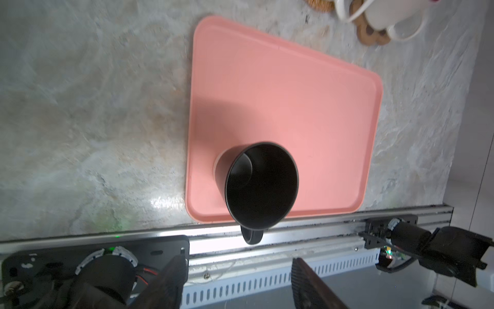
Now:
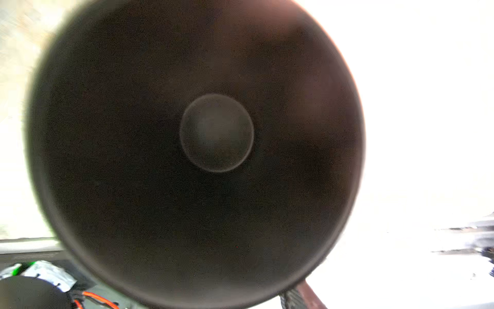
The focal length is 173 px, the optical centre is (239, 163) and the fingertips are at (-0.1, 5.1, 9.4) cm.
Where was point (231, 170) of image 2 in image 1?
[244, 186]
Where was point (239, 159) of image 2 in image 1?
[246, 181]
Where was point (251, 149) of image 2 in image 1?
[251, 176]
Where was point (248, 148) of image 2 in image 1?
[250, 176]
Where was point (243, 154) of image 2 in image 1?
[248, 179]
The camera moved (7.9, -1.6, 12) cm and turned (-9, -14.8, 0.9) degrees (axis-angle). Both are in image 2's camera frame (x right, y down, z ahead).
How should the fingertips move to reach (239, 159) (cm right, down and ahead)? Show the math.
Same point in image 1: (246, 181)
Lens distortion: small
With the camera's turn undone = (246, 181) rotated by (9, 14.8, -0.9) degrees = (292, 153)
Shift in x = 292 - 239 = 53 px
Pixels from centre = 292 - 239 = 53 px
Depth = (focal length * move right - pixels from centre * move ahead) / shift = (173 * 7.9 - 53 * 12) / 53 = (1366.7 - 636) / 53 = 730.7 / 53 = 13.8 cm
Right of the camera = (x - centre x) * depth / focal length = (239 - 239) * 13.8 / 173 = 0.0 cm
Down from the camera = (y - centre y) * depth / focal length = (159 - 163) * 13.8 / 173 = -0.3 cm
From the fingertips = (right, down, depth) - fingertips = (0.0, -0.3, 13.8) - (-0.1, 5.1, 9.4) = (0.1, -5.4, 4.4) cm
Between the fingers? no
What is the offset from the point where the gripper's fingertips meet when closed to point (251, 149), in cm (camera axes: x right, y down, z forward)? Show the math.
Same point in image 1: (251, 176)
Lens distortion: small
With the camera's turn undone = (251, 176) rotated by (9, 14.8, -0.9) degrees = (298, 148)
Shift in x = 298 - 251 = 47 px
Pixels from centre = 298 - 239 = 59 px
Depth = (focal length * move right - pixels from centre * move ahead) / shift = (173 * 7.9 - 59 * 12) / 47 = (1366.7 - 708) / 47 = 658.7 / 47 = 14.0 cm
Right of the camera = (x - centre x) * depth / focal length = (251 - 239) * 14.0 / 173 = 1.0 cm
Down from the camera = (y - centre y) * depth / focal length = (149 - 163) * 14.0 / 173 = -1.1 cm
From the fingertips = (right, down, depth) - fingertips = (1.0, -1.1, 14.0) - (-0.1, 5.1, 9.4) = (1.1, -6.2, 4.6) cm
Between the fingers? no
